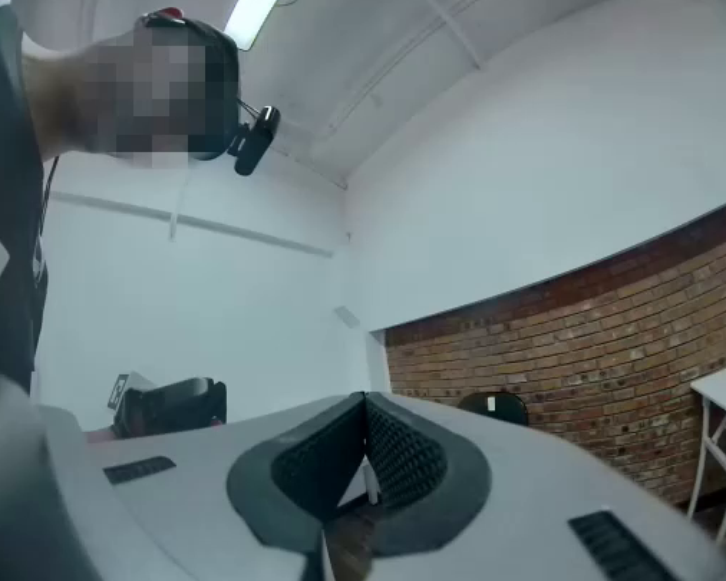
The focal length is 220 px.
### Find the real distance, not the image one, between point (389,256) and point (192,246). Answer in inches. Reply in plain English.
Measured in 3D, the distance from point (389,256) to point (192,246) is 52.0 inches.

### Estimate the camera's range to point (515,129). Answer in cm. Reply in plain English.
Point (515,129) sits 90.1 centimetres from the camera.

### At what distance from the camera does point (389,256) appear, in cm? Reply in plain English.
The range from the camera to point (389,256) is 156.6 centimetres.

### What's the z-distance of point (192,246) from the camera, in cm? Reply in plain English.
The camera sees point (192,246) at a depth of 110.6 centimetres.

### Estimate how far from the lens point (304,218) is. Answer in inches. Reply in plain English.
From the viewpoint of this photo, point (304,218) is 67.5 inches away.

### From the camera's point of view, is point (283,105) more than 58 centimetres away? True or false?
true

